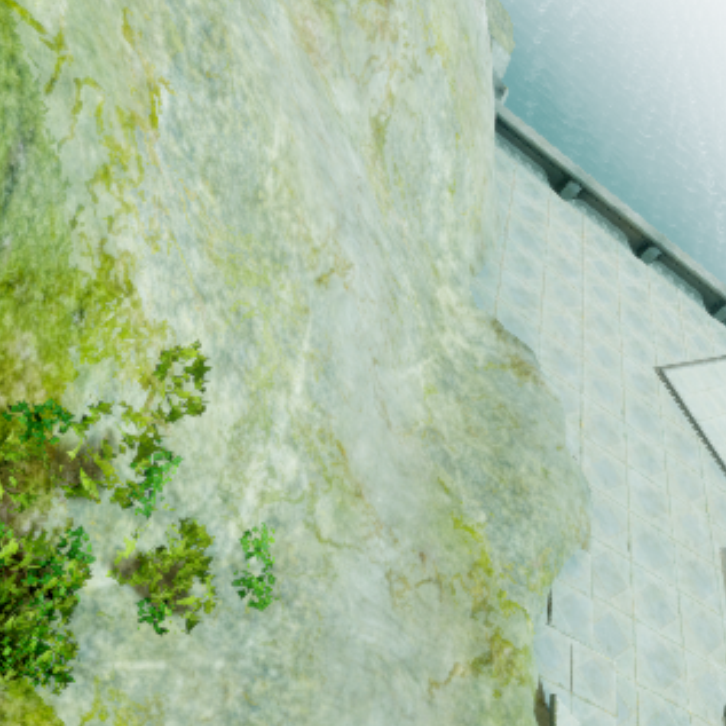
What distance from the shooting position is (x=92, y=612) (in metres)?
8.17

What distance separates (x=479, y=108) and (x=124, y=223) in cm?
1342

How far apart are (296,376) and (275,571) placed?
9.97 ft

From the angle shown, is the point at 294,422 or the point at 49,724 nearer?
the point at 49,724

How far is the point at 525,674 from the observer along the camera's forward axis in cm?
1156

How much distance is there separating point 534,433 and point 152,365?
9.43 m

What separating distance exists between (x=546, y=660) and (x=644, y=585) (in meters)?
4.24

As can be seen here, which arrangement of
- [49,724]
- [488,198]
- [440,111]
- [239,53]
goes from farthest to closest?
[488,198]
[440,111]
[239,53]
[49,724]

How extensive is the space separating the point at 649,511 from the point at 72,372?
1412 centimetres

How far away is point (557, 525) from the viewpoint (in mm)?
14426

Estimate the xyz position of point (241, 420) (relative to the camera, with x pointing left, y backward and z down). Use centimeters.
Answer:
(169, -1023, 85)

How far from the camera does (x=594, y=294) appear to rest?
22727mm

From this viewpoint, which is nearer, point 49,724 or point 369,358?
point 49,724

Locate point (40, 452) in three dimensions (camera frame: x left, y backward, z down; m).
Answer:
(3.56, -8.03, 1.02)

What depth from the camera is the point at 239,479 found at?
397 inches

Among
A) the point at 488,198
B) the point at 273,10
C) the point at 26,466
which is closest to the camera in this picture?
the point at 26,466

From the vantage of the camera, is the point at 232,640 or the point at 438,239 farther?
the point at 438,239

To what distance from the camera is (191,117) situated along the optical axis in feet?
31.6

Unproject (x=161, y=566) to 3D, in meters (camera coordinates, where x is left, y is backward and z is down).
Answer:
(2.55, -8.99, 2.61)

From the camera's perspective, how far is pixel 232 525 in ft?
32.4

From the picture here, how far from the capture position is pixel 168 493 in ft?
30.4

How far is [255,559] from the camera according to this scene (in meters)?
9.89

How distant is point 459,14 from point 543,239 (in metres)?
6.83
